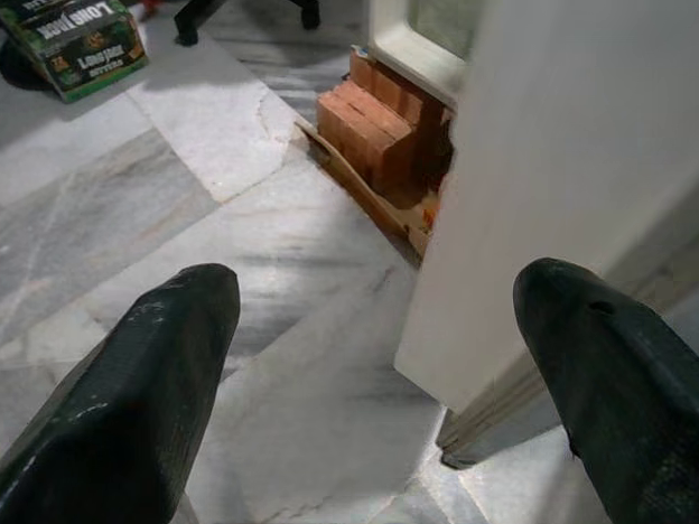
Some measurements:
Q1. From the camera's point of view, which is nearer: the spot at pixel column 398, row 43 or the spot at pixel column 106, row 61?
A1. spot at pixel column 398, row 43

Q2. distance from camera to the spot at pixel column 158, row 236? Give it in centimetres. Leave out the unit.
A2. 91.8

Q3. Camera-to-spot at pixel column 544, row 337 range? Give it in centimetres. Leave out the unit.
A3. 9.0

Q4. What's the z-distance of the spot at pixel column 418, row 41 from the camera? Give it in centimetres. Leave out the unit.
A4. 82.7

Q5. Depth reading at the spot at pixel column 338, row 413? Give it in centimetres. Leave out the unit.
A5. 74.0

Q6. How far is the spot at pixel column 242, row 456 from where the picture was taken? Give it in centimetres. Leave out the unit.
A6. 71.2

Q7. So how far is the spot at pixel column 338, row 413 from the spot at pixel column 398, row 43? Give it in centimetres. Leave out the unit.
A7. 66.2

